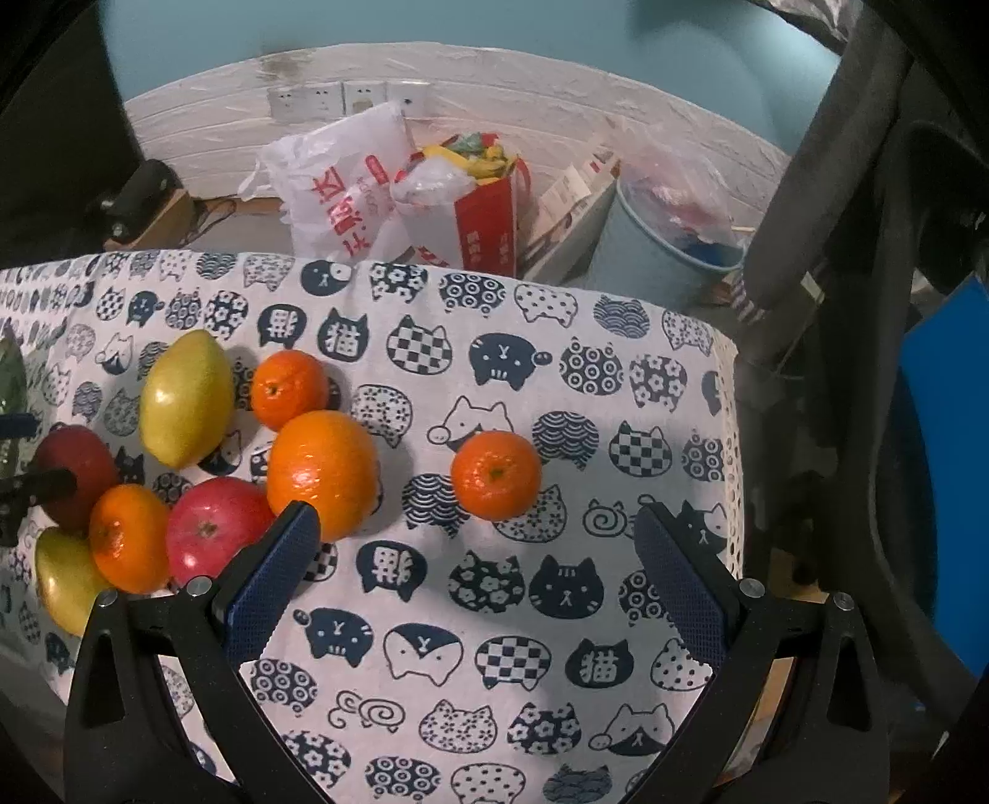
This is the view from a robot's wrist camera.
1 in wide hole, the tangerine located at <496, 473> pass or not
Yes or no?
No.
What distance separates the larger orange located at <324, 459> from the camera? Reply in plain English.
Estimated at 6.1 in.
